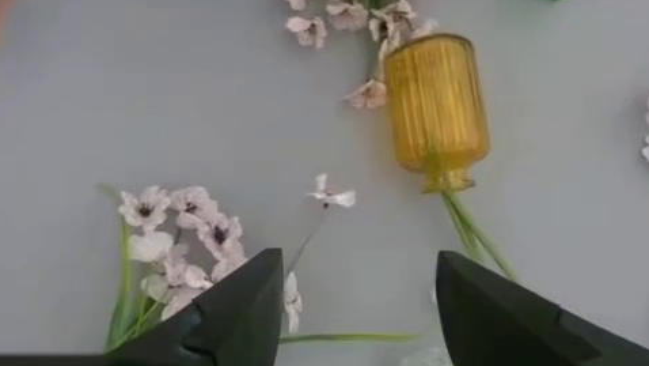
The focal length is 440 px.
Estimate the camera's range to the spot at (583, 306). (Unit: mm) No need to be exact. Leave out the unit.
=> 317
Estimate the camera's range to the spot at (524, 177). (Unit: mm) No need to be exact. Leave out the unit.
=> 327
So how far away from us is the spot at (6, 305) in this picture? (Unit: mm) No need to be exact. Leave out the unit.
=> 264
